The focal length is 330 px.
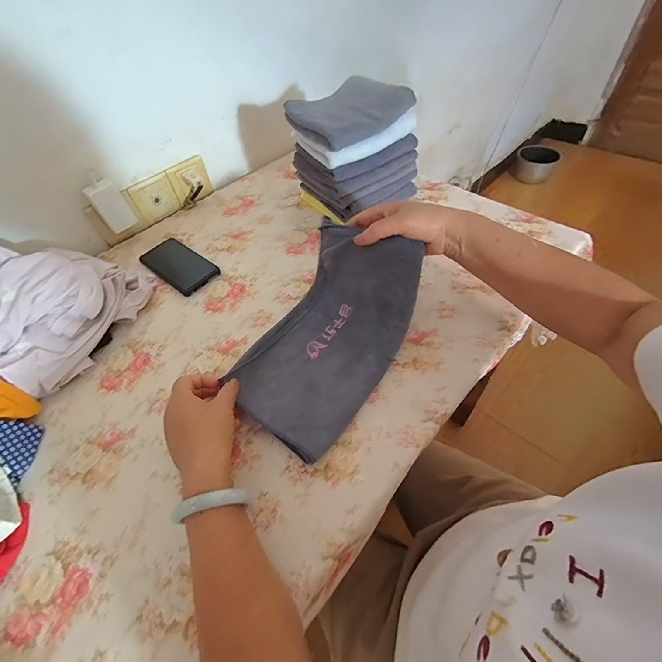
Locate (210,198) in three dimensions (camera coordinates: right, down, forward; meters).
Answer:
(-0.279, -0.308, 0.773)

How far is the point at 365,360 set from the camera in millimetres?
453

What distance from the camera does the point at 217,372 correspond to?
0.476 meters

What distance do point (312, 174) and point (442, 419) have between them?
19.33 inches

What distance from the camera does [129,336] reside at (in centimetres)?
52.4

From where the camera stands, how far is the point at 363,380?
0.437m

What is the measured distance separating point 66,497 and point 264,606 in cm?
28.1

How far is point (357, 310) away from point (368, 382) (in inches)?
4.39

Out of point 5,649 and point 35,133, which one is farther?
point 35,133

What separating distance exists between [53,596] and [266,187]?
0.756 m

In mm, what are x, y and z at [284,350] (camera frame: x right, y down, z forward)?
(-66, 28, 475)

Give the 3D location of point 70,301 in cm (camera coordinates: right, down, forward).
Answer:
(-38.0, -4.3, 48.7)

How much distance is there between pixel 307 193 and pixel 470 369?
48.2cm

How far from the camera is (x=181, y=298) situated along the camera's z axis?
56.7cm

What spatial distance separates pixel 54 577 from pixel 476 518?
19.13 inches

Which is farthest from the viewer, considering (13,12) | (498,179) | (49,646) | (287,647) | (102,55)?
(498,179)

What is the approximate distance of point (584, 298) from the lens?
368 millimetres

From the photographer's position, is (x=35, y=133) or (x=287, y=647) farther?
(x=35, y=133)

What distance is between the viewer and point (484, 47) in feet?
3.907

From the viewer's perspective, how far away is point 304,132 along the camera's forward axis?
576 mm

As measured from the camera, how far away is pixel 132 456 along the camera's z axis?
413 millimetres

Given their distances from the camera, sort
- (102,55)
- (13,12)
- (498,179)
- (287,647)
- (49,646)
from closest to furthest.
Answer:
(287,647), (49,646), (13,12), (102,55), (498,179)

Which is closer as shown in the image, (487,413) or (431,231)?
(431,231)
